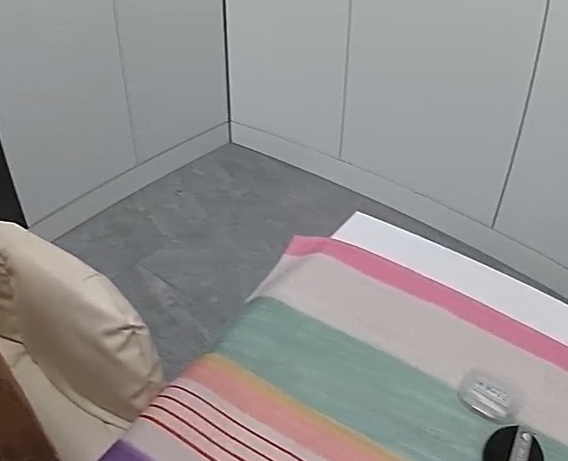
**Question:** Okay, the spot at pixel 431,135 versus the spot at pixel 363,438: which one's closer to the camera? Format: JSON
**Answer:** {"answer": "spot at pixel 363,438"}

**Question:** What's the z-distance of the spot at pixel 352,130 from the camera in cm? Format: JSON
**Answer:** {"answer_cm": 137}

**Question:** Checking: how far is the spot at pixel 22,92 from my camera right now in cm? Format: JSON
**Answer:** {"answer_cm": 105}

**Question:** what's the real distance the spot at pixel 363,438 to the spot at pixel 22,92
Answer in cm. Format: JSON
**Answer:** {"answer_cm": 107}

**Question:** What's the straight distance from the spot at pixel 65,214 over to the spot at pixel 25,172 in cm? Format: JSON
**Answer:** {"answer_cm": 19}

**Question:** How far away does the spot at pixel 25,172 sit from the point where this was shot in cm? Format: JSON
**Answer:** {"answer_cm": 114}

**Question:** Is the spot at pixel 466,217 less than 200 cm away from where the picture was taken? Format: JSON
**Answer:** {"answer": true}

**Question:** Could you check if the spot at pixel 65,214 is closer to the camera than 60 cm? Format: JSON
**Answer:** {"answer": false}

